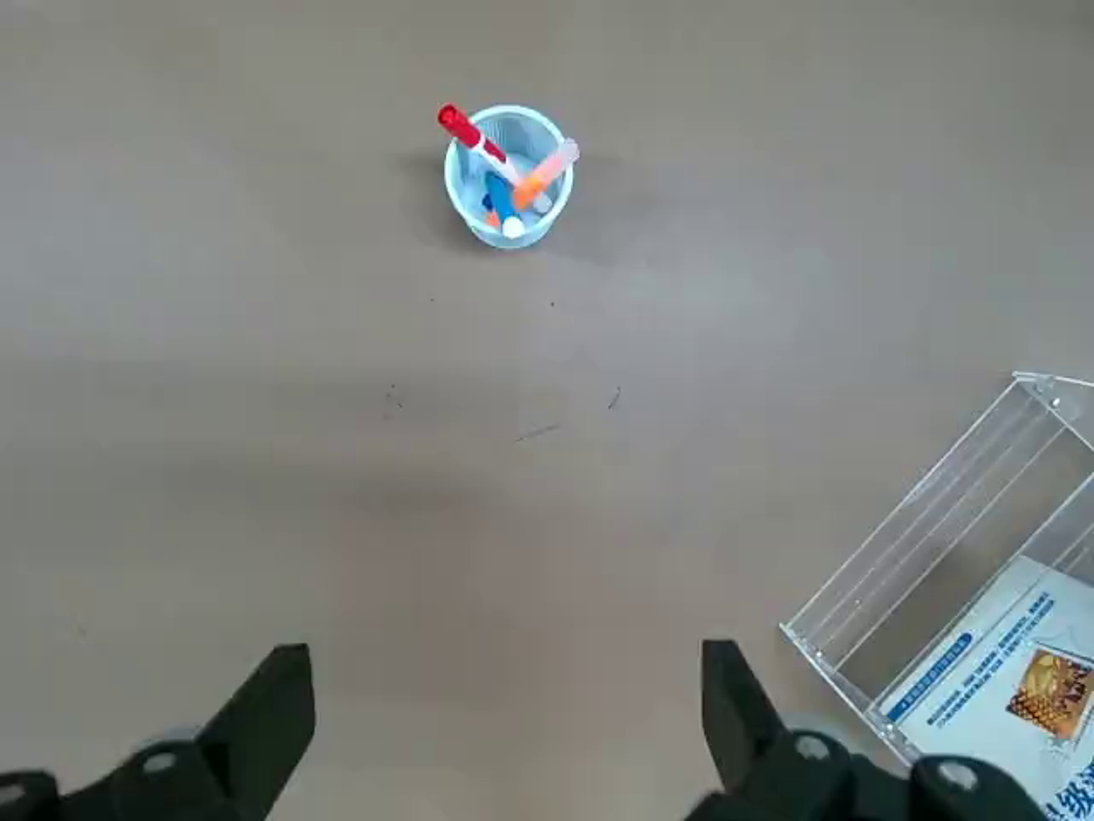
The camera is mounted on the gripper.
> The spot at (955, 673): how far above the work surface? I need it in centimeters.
11.2cm
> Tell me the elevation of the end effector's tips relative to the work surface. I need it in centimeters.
43.2cm
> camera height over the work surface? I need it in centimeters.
58.0cm
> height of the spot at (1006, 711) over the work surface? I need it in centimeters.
15.5cm
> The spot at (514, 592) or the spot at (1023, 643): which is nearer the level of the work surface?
the spot at (514, 592)
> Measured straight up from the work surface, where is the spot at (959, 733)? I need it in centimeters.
14.3cm
